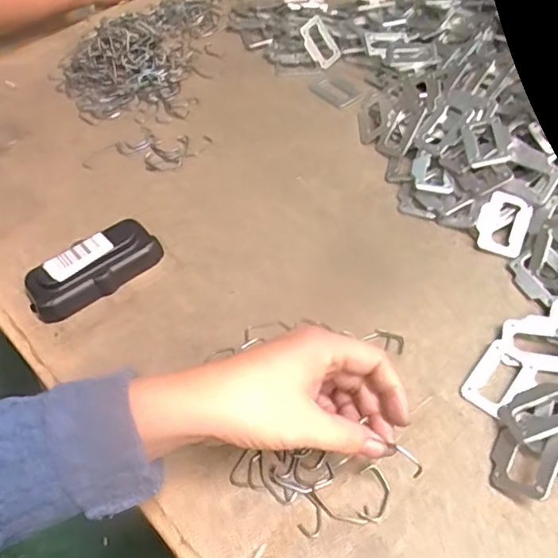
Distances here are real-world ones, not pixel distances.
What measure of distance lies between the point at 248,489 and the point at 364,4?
582 mm

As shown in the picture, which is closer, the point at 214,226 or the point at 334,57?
the point at 214,226

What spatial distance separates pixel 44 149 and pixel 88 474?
1.270 feet

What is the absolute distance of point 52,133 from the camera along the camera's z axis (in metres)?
0.564

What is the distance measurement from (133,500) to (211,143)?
0.368 metres

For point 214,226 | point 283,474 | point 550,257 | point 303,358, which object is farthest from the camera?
point 214,226

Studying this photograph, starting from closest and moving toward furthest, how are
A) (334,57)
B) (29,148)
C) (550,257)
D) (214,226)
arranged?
(550,257), (214,226), (29,148), (334,57)

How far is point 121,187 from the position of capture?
518mm

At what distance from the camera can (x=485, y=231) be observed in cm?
45.6

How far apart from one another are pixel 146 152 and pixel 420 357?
13.23 inches

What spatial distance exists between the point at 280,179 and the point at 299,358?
0.265 m

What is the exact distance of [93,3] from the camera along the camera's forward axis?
731 mm

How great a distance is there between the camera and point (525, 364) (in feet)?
1.252

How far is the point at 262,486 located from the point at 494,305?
0.727ft

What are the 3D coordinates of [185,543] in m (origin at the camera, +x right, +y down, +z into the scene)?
(-0.057, 0.160, 0.329)

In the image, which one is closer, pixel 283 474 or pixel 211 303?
pixel 283 474

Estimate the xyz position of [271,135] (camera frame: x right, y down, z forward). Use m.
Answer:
(-0.008, -0.146, 0.552)

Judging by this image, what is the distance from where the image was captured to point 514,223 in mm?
455

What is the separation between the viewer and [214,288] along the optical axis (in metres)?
0.437

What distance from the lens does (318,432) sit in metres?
0.294

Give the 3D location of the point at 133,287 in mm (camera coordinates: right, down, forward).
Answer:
(-120, 7, 448)

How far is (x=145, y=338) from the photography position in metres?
0.411

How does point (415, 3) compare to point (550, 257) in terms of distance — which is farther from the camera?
point (415, 3)
